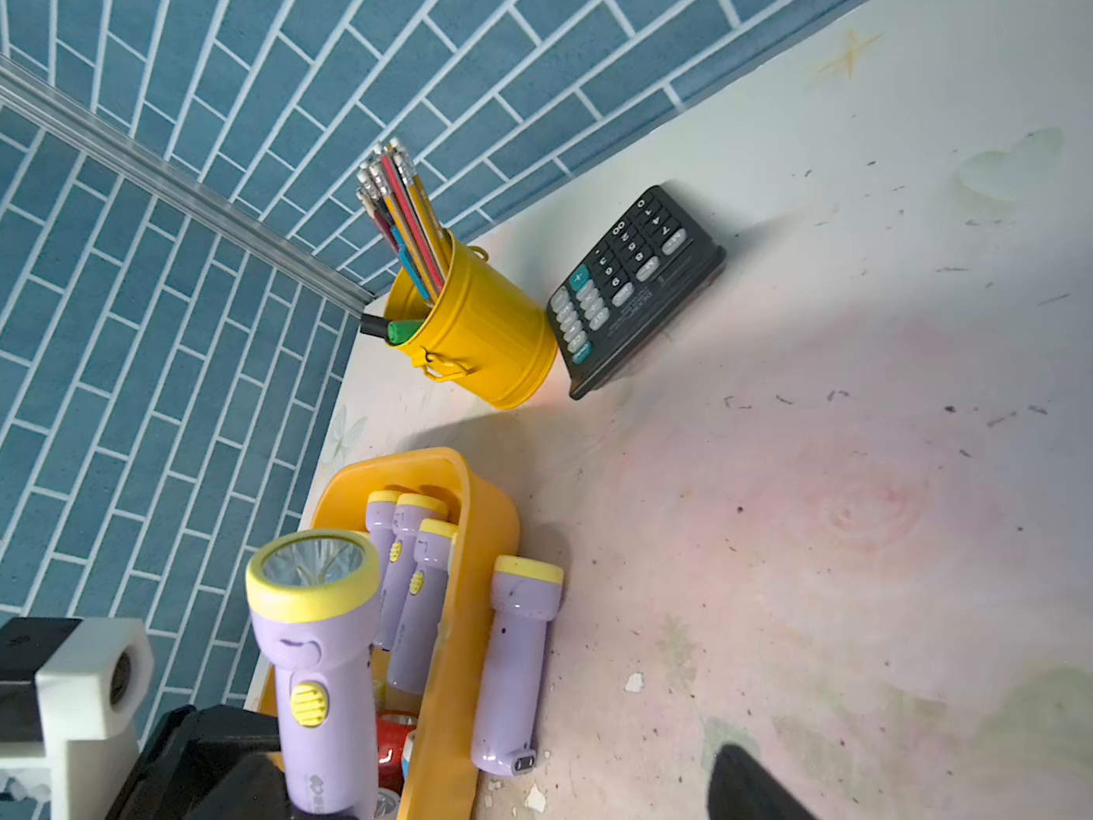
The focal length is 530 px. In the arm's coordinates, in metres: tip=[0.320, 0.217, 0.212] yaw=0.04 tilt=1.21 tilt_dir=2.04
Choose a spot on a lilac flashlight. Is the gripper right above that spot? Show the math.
Lilac flashlight: at (527, 581)
Going straight down, the gripper lands at: (857, 803)
Offset right in the picture ~ -0.133 m
Offset up in the picture ~ 0.110 m
Picture right, in the arm's axes = (cos(yaw), sin(yaw)) = (cos(0.04), sin(0.04)) = (0.999, 0.040)
Picture up, in the arm's axes = (-sin(yaw), cos(yaw)) = (-0.040, 0.999)
Move = offset right * picture right + offset up * picture up = -0.133 * (0.999, 0.040) + 0.110 * (-0.040, 0.999) = (-0.137, 0.105) m
Target = tip + move = (0.320, 0.217) + (-0.137, 0.105) = (0.183, 0.322) m
Length of the move = sqrt((-0.137)**2 + 0.105**2) = 0.173 m
Lined up (within 0.02 m)? 0.173 >= 0.02, so no
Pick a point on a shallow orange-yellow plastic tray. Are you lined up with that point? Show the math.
Shallow orange-yellow plastic tray: at (438, 731)
Going straight down, the gripper lands at: (857, 803)
Offset right in the picture ~ -0.191 m
Offset up in the picture ~ 0.035 m
Picture right, in the arm's axes = (cos(yaw), sin(yaw)) = (cos(0.04), sin(0.04)) = (0.999, 0.040)
Picture up, in the arm's axes = (-sin(yaw), cos(yaw)) = (-0.040, 0.999)
Move = offset right * picture right + offset up * picture up = -0.191 * (0.999, 0.040) + 0.035 * (-0.040, 0.999) = (-0.192, 0.027) m
Target = tip + move = (0.320, 0.217) + (-0.192, 0.027) = (0.128, 0.244) m
Length of the move = sqrt((-0.192)**2 + 0.027**2) = 0.194 m
Lined up (within 0.02 m)? 0.194 >= 0.02, so no
